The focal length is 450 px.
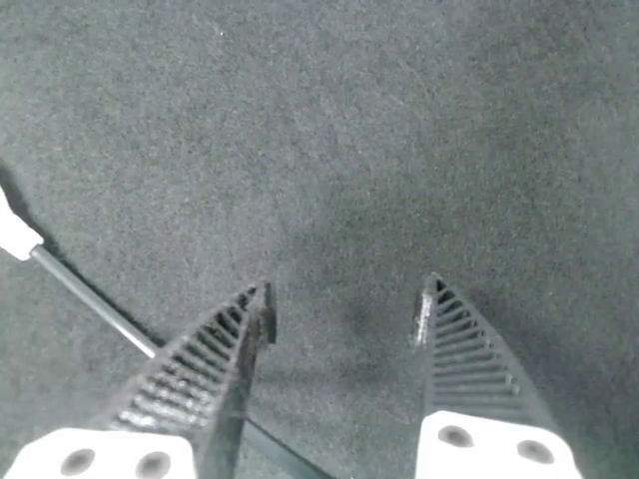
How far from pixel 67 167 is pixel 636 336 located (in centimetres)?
20.0

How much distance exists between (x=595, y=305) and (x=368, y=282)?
7.3 cm

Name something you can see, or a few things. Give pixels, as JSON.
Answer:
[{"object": "thin dark cable", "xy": [90, 300]}]

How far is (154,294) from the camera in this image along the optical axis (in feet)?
0.51

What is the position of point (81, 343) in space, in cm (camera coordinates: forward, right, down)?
(15.5, -7.9, 3.8)

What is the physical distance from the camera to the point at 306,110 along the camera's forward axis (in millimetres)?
159

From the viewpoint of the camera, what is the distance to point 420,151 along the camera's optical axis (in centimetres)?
15.5

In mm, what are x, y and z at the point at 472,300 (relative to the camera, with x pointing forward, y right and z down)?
(149, 52, 22)

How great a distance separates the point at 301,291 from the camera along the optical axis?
0.502 feet

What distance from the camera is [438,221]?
152 millimetres

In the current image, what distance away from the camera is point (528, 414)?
0.264ft

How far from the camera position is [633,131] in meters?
0.15

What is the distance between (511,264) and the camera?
14.9 centimetres

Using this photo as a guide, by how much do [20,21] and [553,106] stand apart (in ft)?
0.64

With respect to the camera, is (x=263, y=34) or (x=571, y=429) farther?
(x=263, y=34)

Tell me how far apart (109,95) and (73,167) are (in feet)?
0.10
